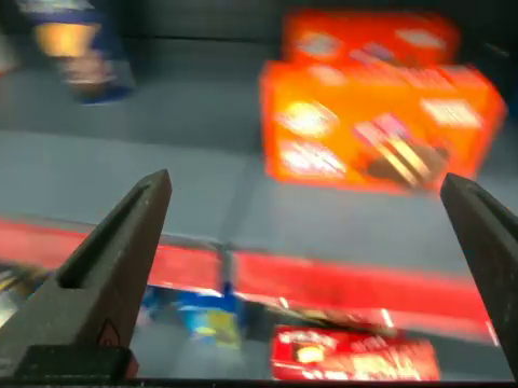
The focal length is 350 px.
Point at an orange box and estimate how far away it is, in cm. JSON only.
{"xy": [375, 128], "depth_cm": 29.8}
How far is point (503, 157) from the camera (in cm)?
37.4
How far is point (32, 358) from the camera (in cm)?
6.0
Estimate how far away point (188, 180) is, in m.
0.361
